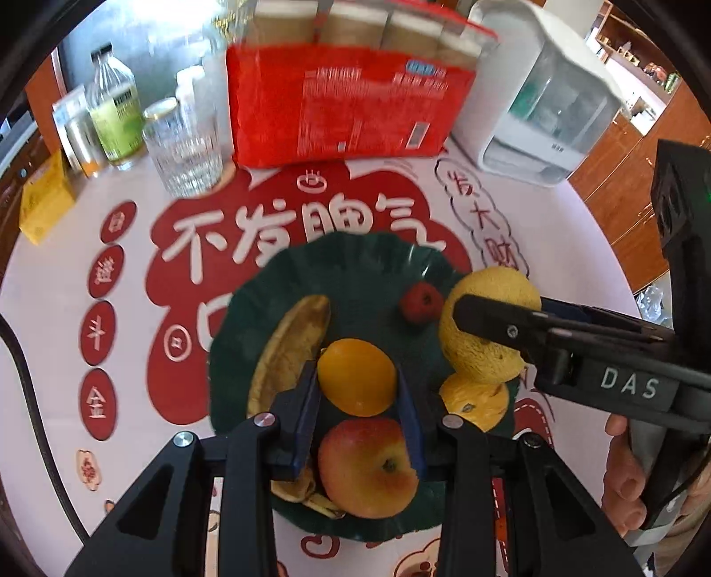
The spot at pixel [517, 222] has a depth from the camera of 12.7 in.
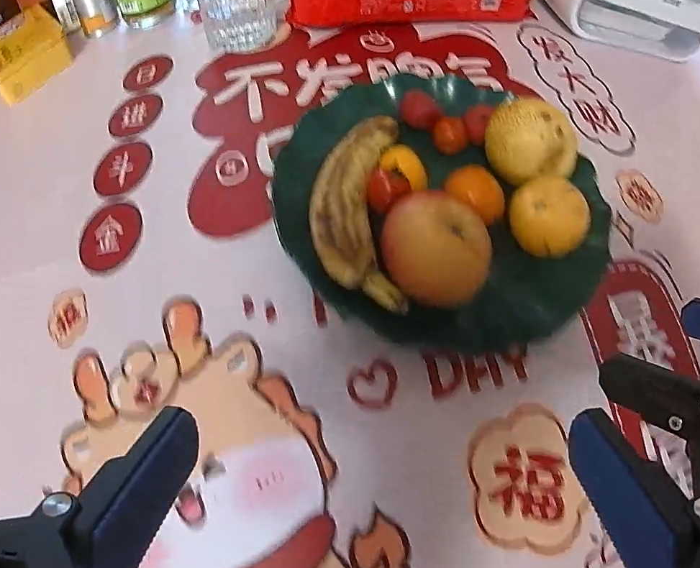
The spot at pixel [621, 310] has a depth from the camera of 10.7 in.
